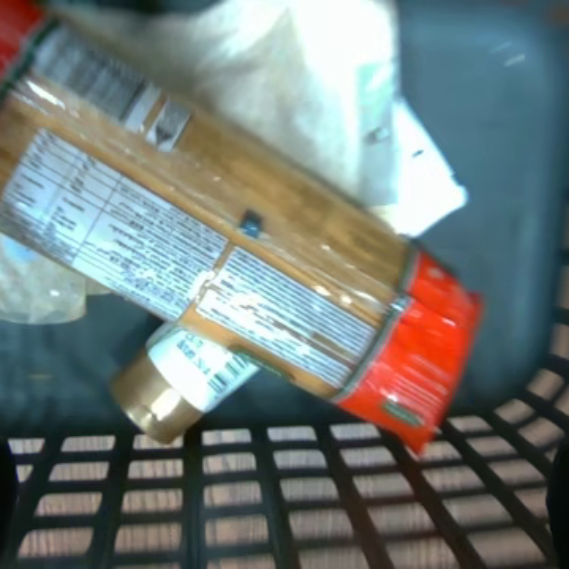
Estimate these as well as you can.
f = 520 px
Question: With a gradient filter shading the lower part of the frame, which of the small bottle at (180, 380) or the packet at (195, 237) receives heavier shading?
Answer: the small bottle

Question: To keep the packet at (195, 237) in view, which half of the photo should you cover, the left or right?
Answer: right

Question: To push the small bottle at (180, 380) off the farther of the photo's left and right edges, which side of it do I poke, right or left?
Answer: left

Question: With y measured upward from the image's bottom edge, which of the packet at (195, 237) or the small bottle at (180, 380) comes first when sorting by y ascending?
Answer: the small bottle

